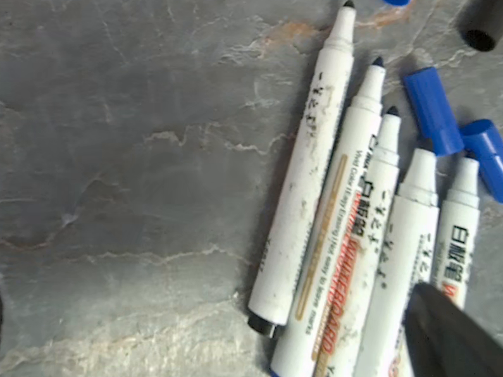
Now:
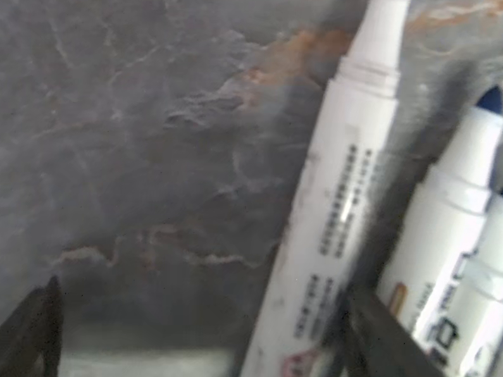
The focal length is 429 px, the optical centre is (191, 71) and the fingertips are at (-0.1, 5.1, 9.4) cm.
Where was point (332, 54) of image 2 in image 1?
[304, 35]
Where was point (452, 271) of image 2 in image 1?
[367, 146]
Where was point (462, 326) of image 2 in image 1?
[375, 181]
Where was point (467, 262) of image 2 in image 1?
[374, 143]
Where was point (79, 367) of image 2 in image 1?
[152, 218]
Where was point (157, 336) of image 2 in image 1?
[204, 198]
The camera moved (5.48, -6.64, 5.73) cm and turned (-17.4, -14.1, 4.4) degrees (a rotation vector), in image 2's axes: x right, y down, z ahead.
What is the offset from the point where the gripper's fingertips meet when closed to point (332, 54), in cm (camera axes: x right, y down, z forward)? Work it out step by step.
Match in image 1: (304, 35)
Lens distortion: small
Corrected for the turn = (304, 35) rotated by (17.4, 14.1, -4.4) degrees = (434, -132)
Disparity in y = -132 − 54 = -186 px
Pixels from centre = -132 − 71 = -203 px
Depth = (focal length × move down − pixels from centre × move ahead) / disparity = (429 × (-6.64) − (-203) × 5.73) / (-186) = (-2848.56 − (-1163.19)) / (-186) = -1685.37 / (-186) = 9.1 cm
Right of the camera = (x − centre x) × depth / focal length = (332 − 191) × 9.1 / 429 = 3.0 cm
Down from the camera = (y − centre y) × depth / focal length = (54 − 71) × 9.1 / 429 = -0.4 cm
Offset = (right, down, depth) − fingertips = (3.0, -0.4, 9.1) − (-0.1, 5.1, 9.4) = (3.1, -5.5, -0.3) cm
Between the fingers? no
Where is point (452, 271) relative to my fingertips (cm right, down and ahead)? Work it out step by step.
Match in image 1: (367, 146)
Lens distortion: small
Corrected for the turn = (367, 146) rotated by (17.4, 14.1, -4.4) degrees = (508, -5)
Disparity in y = -5 − 271 = -276 px
Pixels from centre = -5 − 71 = -76 px
Depth = (focal length × move down − pixels from centre × move ahead) / disparity = (429 × (-6.64) − (-76) × 5.73) / (-276) = (-2848.56 − (-435.48)) / (-276) = -2413.08 / (-276) = 8.7 cm
Right of the camera ≈ 5.3 cm
Down from the camera ≈ 3.8 cm
Offset = (right, down, depth) − fingertips = (5.3, 3.8, 8.7) − (-0.1, 5.1, 9.4) = (5.4, -1.3, -0.7) cm
Between the fingers? no
